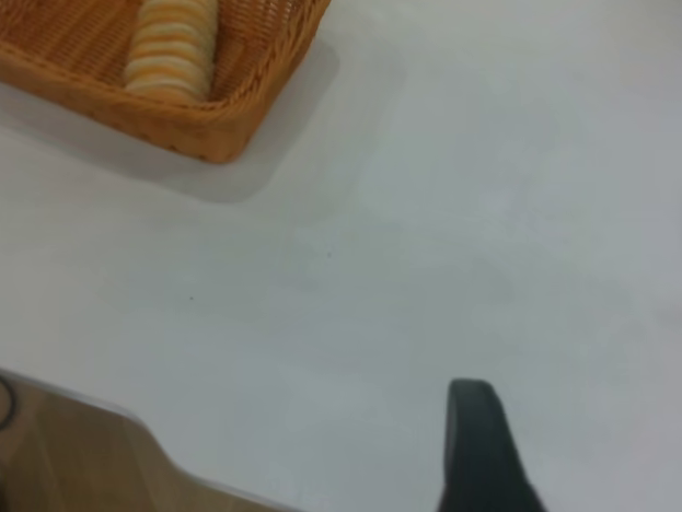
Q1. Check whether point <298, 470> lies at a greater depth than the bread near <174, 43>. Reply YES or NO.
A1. NO

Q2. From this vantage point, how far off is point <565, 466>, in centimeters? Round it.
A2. 42cm

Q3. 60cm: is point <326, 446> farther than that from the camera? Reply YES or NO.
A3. NO

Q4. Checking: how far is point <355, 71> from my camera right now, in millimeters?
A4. 581mm

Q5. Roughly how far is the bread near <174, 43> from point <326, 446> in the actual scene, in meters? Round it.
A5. 0.32m

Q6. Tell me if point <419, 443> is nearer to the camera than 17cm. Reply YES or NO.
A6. NO

